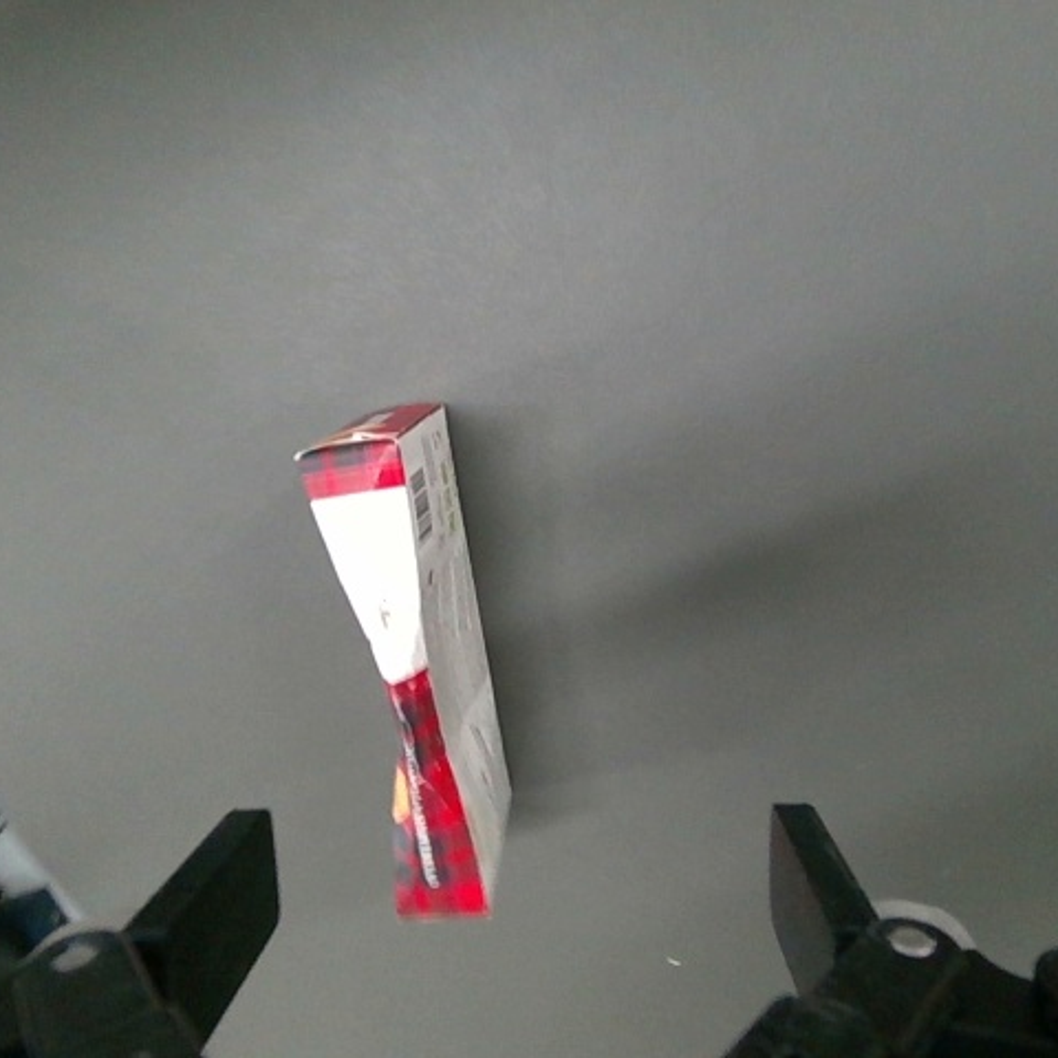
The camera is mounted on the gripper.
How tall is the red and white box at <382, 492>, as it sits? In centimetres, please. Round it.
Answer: 11 centimetres
